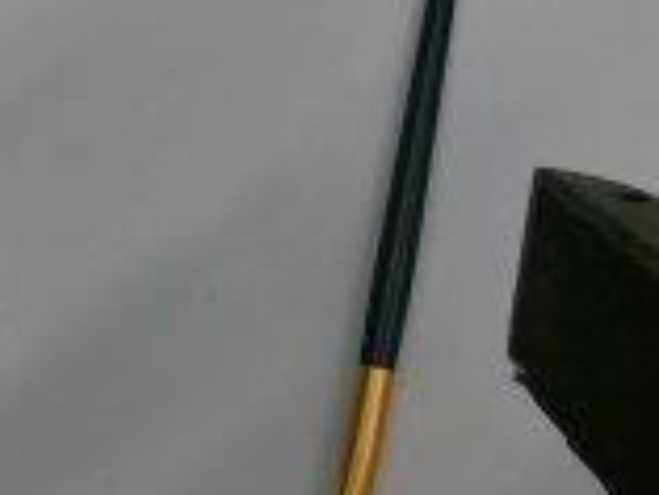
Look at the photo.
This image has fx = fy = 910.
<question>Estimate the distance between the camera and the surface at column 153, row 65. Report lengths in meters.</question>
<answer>0.199m</answer>
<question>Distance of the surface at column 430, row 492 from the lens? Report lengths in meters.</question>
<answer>0.193m</answer>
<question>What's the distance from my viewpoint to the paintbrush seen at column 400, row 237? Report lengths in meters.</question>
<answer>0.197m</answer>
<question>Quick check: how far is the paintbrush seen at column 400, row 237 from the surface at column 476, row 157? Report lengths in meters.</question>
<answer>0.025m</answer>
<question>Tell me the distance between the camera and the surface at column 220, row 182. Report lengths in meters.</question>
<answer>0.197m</answer>
